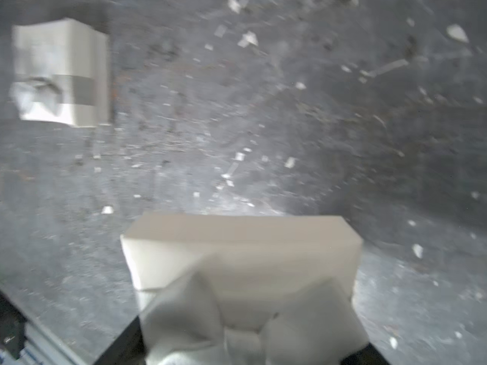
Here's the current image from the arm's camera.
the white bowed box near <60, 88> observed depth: 0.20 meters.
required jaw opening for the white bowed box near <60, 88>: 0.08 meters.
